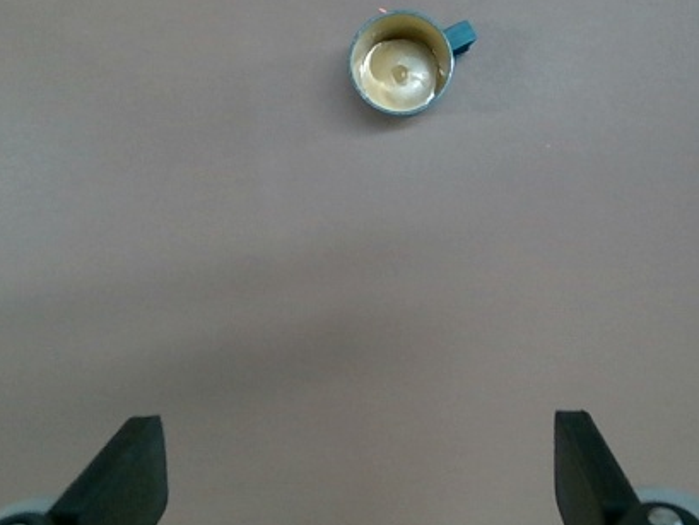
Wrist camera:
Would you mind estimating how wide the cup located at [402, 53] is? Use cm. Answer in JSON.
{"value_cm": 8.8}
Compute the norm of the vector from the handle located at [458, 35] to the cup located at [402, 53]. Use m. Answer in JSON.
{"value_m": 0.056}
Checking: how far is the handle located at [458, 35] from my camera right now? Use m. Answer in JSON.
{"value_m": 0.578}
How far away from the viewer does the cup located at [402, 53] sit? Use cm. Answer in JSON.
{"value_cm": 60.2}
